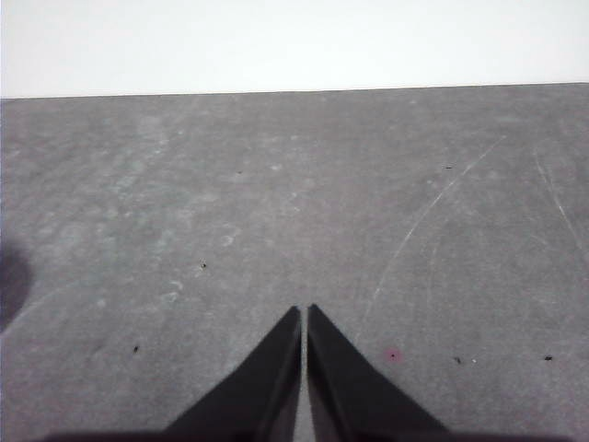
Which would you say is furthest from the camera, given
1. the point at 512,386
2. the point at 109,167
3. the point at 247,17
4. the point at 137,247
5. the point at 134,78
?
the point at 134,78

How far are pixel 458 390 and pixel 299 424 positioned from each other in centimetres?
8.9

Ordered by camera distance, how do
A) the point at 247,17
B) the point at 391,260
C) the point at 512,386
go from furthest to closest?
the point at 247,17, the point at 391,260, the point at 512,386

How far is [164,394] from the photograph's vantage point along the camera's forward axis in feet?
0.76

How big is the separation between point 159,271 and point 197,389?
4.53 inches

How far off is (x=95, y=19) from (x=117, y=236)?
435 millimetres

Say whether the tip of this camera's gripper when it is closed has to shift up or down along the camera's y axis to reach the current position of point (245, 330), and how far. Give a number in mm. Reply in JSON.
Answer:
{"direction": "down", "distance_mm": 42}

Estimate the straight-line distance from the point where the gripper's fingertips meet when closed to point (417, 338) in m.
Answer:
0.16

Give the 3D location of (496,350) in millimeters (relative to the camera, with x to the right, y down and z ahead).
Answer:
(117, 78, 250)

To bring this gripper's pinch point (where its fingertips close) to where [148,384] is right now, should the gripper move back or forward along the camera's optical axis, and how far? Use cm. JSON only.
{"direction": "forward", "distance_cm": 11.6}

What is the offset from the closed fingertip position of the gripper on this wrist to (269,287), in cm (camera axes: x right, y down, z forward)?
(-2.5, 2.0, 17.9)

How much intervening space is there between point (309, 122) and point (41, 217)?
0.34 m

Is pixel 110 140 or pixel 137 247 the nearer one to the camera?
pixel 137 247

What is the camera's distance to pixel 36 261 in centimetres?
33.6

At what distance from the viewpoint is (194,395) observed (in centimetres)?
23.2

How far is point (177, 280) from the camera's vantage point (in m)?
0.31

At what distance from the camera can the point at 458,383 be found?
0.23m

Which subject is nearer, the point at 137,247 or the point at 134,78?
the point at 137,247

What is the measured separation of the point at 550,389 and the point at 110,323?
269mm

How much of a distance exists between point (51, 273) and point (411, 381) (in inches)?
10.84

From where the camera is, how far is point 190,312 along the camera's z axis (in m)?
0.28

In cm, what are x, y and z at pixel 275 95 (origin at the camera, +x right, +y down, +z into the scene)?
(-4.2, -20.1, 67.1)

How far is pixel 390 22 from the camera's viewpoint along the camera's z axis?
614 mm

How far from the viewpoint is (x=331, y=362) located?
88 millimetres

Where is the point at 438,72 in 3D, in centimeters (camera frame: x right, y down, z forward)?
(21.4, -23.1, 65.3)

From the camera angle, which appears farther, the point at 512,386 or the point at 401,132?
the point at 401,132

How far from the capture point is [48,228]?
37.6cm
